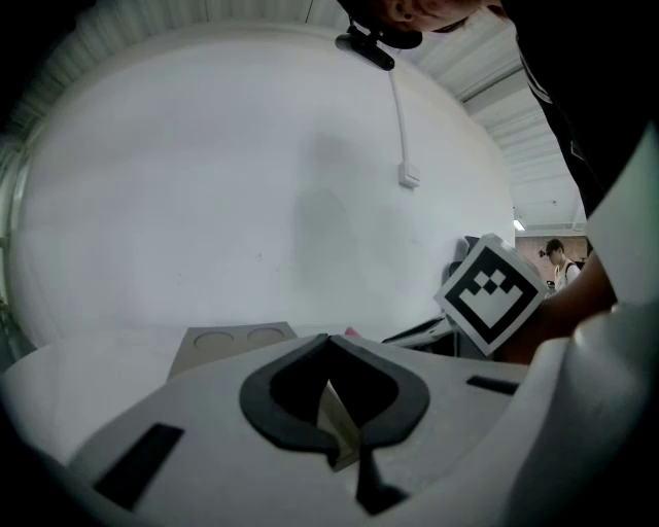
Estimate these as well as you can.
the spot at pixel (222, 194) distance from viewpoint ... 15.1 inches
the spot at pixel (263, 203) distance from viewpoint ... 16.6 inches
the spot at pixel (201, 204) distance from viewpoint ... 14.3 inches
